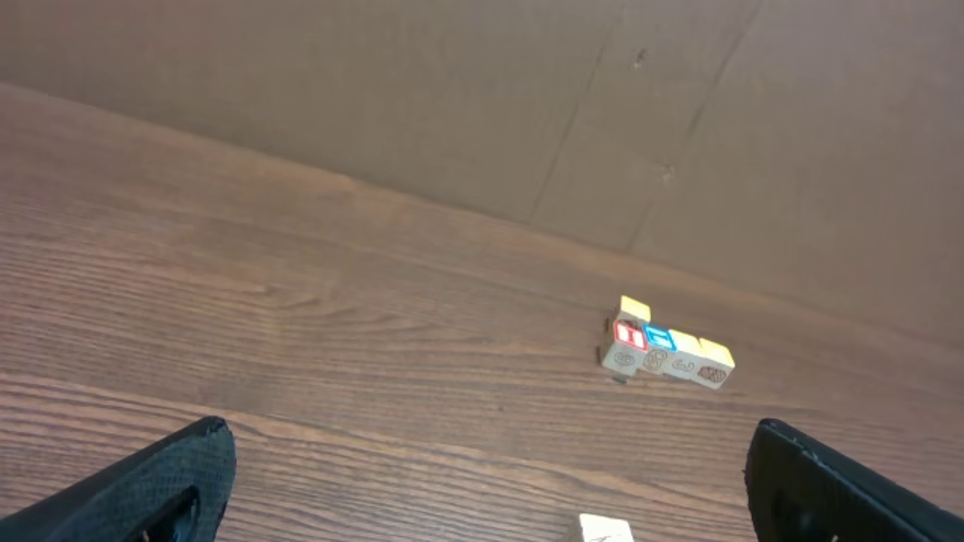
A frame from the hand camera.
From where this photo was taken, how far away is the whitish block at [714, 369]? ~0.447 meters
Do you need to move left to be aligned with the whitish block at [714, 369]? no
